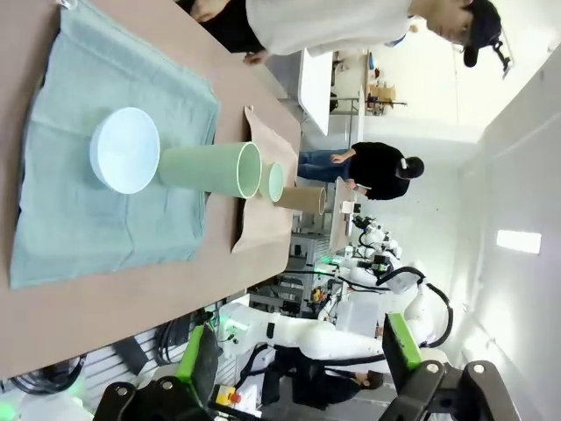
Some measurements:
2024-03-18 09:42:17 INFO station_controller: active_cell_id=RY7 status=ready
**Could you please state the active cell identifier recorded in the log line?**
The active cell identifier recorded in the log line is RY7.

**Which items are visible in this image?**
Visible items include a table, a blue cloth, a pale bowl, green cups, a tan cup, a brownish sheet, robotic arms, cables, and people wearing caps.

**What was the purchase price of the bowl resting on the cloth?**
The price of the bowl cannot be determined from the photo.

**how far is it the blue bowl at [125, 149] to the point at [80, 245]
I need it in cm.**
14.7

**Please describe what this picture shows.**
The picture, which appears rotated sideways, shows a table with a light blue cloth, a pale bowl, and several cups, with robotic equipment and people in a bright room beyond it.

